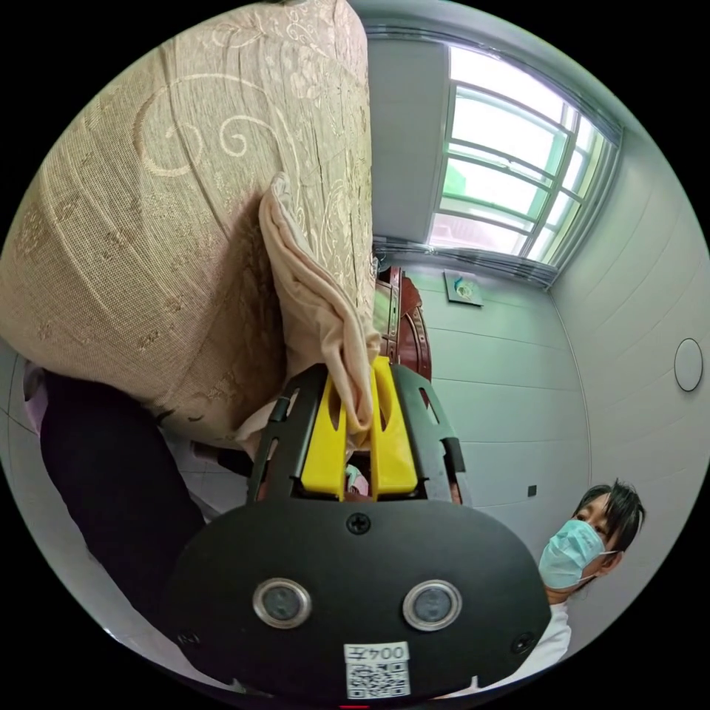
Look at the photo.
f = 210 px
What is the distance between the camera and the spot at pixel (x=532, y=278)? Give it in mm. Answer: 2696 millimeters.
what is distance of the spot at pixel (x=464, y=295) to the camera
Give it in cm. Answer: 268.4 centimeters.
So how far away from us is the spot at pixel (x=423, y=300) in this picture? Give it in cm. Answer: 270.3 centimeters.
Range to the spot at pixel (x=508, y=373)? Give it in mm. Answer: 2222 millimeters.
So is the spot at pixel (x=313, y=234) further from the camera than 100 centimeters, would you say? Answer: Nope.
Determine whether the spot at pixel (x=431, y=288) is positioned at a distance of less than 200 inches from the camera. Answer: Yep.
